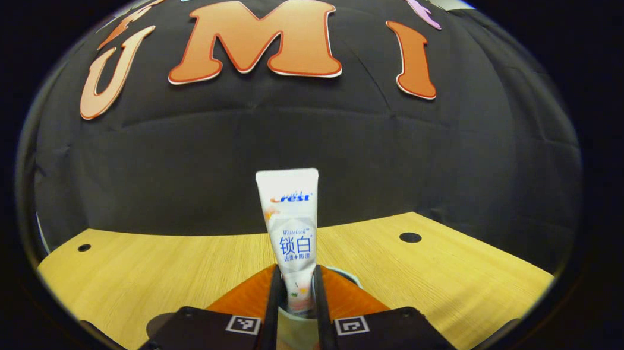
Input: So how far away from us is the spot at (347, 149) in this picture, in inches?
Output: About 18.2 in from the camera.
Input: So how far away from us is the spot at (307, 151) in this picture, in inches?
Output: About 17.1 in from the camera.
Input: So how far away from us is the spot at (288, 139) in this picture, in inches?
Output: About 16.3 in from the camera.
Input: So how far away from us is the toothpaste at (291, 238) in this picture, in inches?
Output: About 4.1 in from the camera.
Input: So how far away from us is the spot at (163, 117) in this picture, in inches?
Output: About 12.3 in from the camera.
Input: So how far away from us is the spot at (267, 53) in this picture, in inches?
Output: About 13.6 in from the camera.
